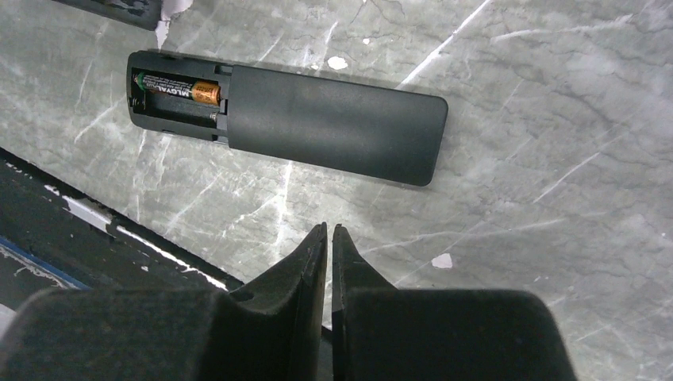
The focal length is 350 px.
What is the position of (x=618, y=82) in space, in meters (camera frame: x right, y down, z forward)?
(0.106, -0.041, 0.130)

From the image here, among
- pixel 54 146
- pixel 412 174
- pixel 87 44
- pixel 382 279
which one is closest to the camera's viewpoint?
pixel 382 279

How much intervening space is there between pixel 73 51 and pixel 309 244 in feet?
0.556

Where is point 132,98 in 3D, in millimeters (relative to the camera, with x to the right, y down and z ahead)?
(-101, -43, 165)

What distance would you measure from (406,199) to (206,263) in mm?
125

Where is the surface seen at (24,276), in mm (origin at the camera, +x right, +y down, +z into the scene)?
(-219, 60, 235)

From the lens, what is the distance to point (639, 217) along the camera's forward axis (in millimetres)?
144

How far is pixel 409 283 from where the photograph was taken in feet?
0.585

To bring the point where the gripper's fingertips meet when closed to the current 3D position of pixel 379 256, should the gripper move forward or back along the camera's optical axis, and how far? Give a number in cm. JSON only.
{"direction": "forward", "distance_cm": 2.8}

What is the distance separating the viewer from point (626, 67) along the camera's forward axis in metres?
0.129

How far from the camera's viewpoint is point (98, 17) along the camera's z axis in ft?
0.554

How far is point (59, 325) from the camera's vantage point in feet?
0.104

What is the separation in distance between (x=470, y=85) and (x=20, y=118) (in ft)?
0.818

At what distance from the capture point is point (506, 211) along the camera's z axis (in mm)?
155

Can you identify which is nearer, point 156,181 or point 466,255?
point 466,255

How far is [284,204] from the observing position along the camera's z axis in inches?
7.07

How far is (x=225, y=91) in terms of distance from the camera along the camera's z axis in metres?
0.155

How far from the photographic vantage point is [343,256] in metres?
0.104

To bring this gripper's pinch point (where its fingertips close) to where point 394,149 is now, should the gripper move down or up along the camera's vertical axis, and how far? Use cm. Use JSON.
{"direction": "up", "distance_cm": 3.5}

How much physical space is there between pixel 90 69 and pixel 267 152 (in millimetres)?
110

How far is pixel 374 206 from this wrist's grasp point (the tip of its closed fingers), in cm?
3.1

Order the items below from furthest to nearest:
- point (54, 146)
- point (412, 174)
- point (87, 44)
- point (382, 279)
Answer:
point (54, 146) > point (87, 44) > point (412, 174) > point (382, 279)

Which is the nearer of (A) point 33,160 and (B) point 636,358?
(B) point 636,358

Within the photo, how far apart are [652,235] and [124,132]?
0.261 m

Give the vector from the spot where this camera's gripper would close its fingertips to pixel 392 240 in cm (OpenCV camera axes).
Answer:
(3.1, 0.7, 2.3)

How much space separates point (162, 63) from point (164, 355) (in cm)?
16.2

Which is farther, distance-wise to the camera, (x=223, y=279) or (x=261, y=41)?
(x=223, y=279)
